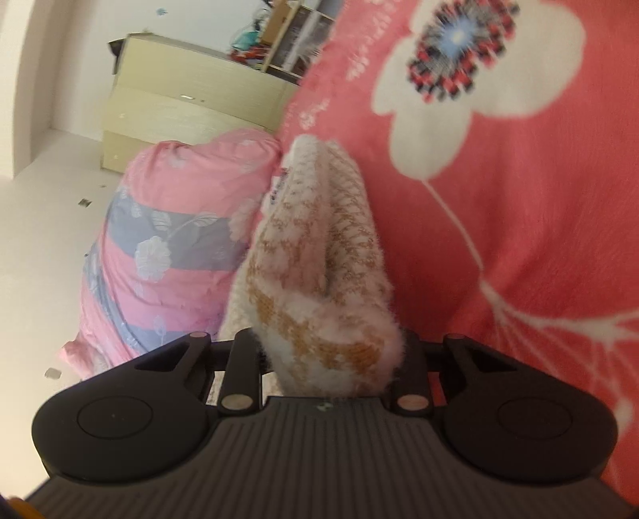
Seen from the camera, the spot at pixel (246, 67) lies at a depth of 1621 millimeters.
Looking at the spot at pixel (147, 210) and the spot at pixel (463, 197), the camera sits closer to the spot at pixel (463, 197).
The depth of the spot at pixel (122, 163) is 1868 millimeters.
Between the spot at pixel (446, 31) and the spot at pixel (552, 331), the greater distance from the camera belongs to the spot at pixel (446, 31).
